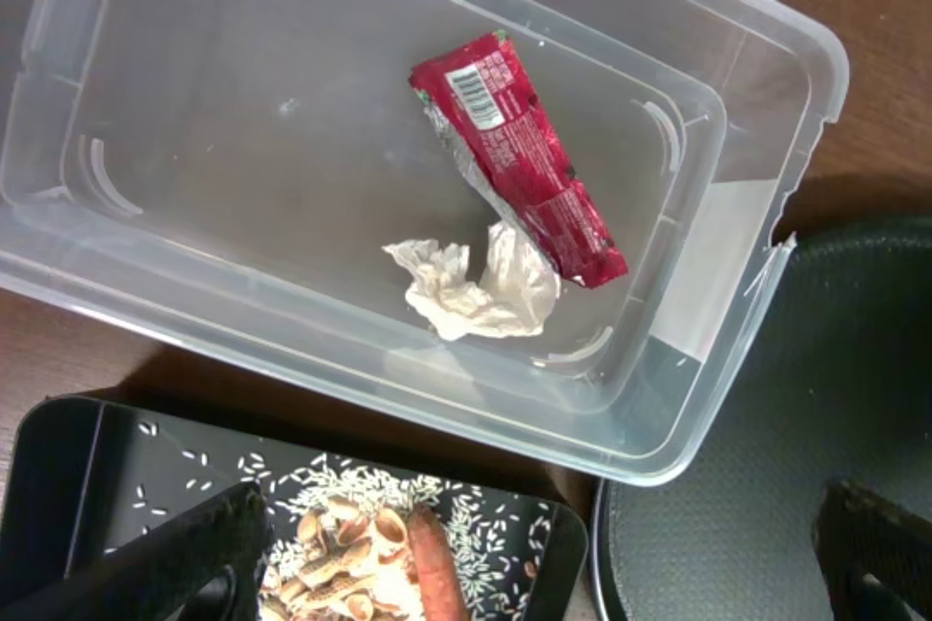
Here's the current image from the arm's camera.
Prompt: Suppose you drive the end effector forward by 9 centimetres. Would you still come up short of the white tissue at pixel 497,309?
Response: Yes

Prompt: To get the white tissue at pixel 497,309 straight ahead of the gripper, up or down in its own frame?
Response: Down

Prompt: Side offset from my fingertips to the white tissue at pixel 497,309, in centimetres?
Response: 2.3 centimetres to the left

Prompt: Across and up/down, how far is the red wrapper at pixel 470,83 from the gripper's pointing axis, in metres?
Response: 0.037 metres to the left and 0.053 metres up

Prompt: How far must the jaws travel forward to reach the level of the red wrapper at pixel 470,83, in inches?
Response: 8.7 inches

